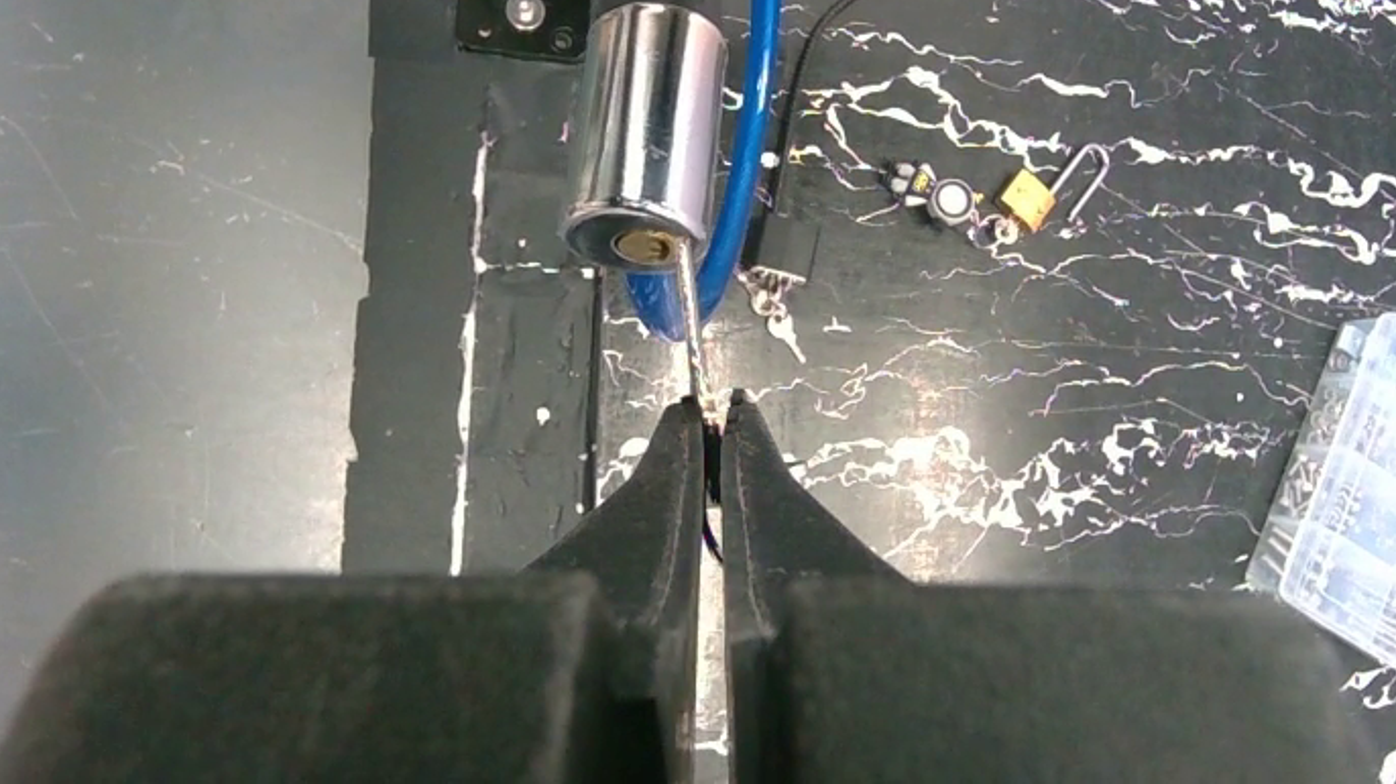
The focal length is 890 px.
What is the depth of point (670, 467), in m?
0.110
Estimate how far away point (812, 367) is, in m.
0.495
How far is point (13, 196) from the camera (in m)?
0.405
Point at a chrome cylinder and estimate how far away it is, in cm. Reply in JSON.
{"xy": [650, 96], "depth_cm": 14.0}
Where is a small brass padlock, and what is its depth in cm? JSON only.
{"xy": [1026, 194], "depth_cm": 52.8}
